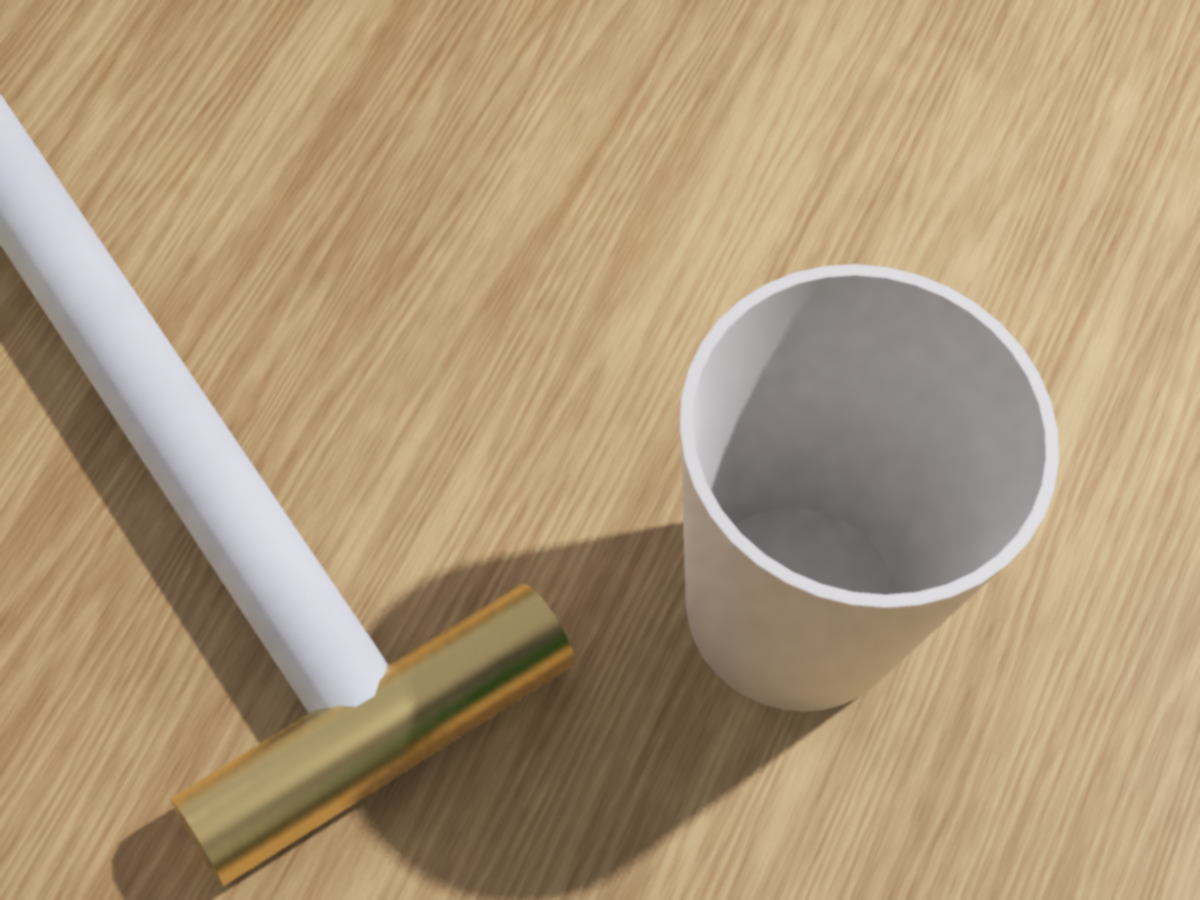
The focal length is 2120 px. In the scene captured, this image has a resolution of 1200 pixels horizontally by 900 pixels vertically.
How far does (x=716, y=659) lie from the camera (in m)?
0.584

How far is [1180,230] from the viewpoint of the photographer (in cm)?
67.2

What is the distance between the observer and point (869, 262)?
2.162ft

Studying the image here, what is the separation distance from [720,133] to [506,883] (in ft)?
0.823

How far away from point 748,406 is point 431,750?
0.407 feet

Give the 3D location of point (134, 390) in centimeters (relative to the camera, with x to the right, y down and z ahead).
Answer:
(-13.0, -1.7, 59.5)

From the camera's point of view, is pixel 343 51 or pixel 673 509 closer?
pixel 673 509

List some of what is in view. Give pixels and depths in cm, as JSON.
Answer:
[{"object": "hammer", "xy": [262, 562], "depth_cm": 57.4}]

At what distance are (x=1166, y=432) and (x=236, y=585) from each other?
0.280 m

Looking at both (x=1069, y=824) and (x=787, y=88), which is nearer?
(x=1069, y=824)

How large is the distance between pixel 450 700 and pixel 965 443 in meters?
0.151

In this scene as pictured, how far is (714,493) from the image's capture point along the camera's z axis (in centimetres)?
58.0

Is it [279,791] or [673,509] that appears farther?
[673,509]

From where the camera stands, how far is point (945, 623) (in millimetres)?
608

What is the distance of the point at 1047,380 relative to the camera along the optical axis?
0.645m

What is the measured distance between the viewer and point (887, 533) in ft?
1.980

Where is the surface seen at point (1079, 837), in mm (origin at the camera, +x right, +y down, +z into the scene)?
(132, 106, 583)

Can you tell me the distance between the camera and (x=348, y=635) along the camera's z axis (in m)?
0.568
